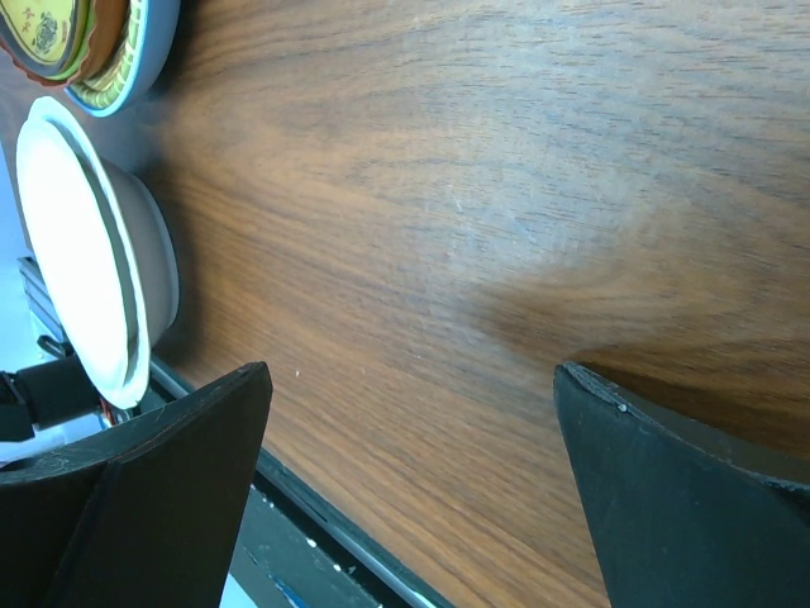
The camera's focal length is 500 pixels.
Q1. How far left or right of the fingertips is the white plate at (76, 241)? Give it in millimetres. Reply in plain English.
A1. The off-center distance of the white plate at (76, 241) from the gripper centerline is 226mm to the left.

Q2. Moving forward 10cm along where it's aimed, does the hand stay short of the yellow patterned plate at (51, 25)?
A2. Yes

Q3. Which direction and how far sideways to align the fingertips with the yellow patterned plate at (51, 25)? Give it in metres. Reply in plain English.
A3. Measured sideways from the fingers, the position of the yellow patterned plate at (51, 25) is 0.201m to the left.

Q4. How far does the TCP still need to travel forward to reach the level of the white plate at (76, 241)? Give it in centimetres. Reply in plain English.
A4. Along the gripper's pointing direction, the white plate at (76, 241) lies ahead of the fingertips by 16.6cm.

